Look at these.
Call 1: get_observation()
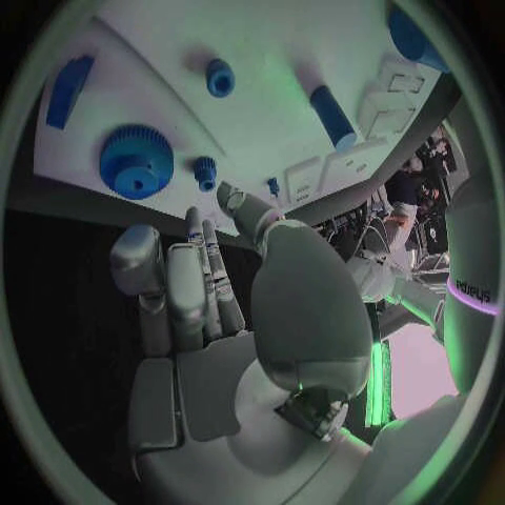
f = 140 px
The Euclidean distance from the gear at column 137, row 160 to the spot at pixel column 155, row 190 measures 0.028 m.
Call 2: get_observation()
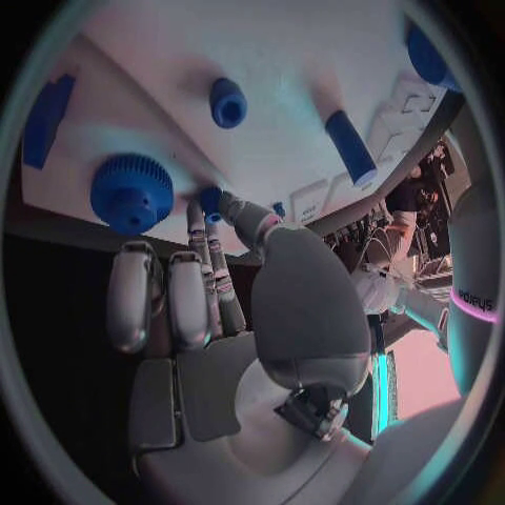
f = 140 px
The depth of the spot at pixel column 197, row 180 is 0.101 m.
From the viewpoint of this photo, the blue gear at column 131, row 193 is 0.067 m away.
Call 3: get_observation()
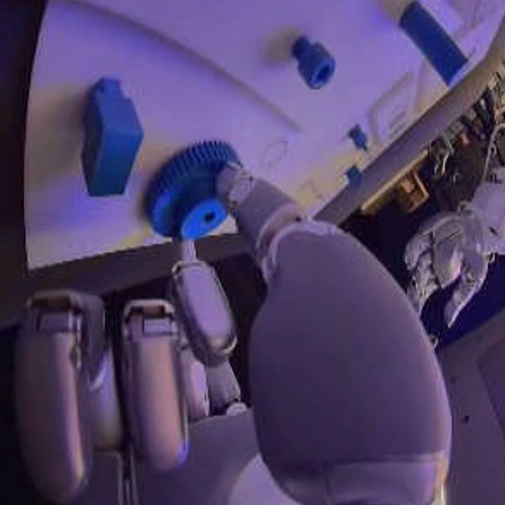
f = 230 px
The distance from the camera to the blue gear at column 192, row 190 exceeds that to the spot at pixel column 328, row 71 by 0.043 m.
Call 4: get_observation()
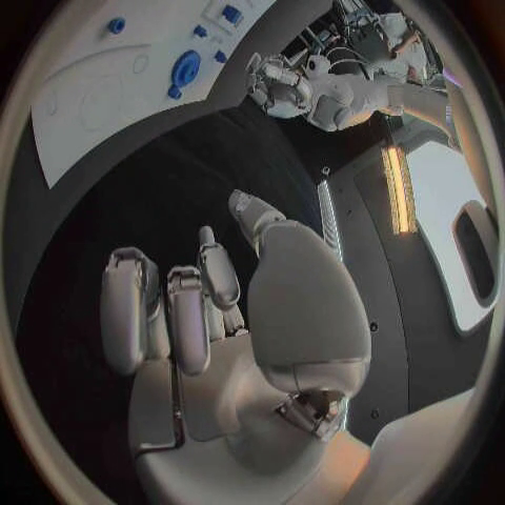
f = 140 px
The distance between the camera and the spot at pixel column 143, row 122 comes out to 0.177 m.
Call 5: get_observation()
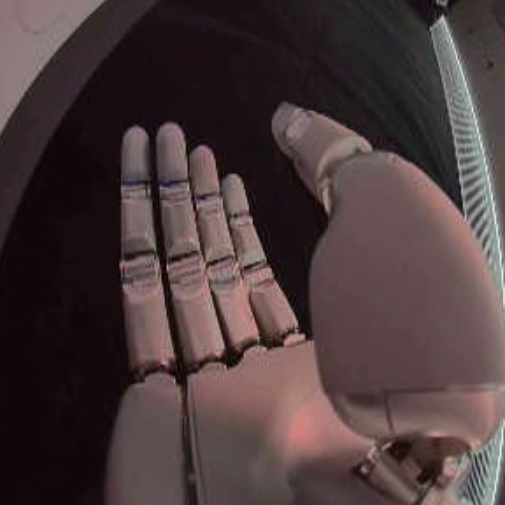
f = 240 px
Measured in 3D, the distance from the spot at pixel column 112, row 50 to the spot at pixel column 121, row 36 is 0.019 m.
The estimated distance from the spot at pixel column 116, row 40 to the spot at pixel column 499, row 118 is 1.990 m.
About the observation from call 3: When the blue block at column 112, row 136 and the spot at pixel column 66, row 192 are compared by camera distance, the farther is the spot at pixel column 66, row 192.
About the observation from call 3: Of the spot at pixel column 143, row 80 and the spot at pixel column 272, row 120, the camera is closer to the spot at pixel column 143, row 80.
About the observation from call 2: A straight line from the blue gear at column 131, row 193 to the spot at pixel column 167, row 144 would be 0.033 m long.
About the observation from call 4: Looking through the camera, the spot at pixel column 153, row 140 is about 0.244 m away.
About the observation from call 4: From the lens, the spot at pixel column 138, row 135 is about 0.187 m away.
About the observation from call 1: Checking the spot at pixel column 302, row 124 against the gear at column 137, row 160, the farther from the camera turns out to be the spot at pixel column 302, row 124.
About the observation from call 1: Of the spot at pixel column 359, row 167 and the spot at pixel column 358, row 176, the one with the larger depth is the spot at pixel column 358, row 176.
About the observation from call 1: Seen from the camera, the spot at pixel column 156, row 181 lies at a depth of 0.093 m.
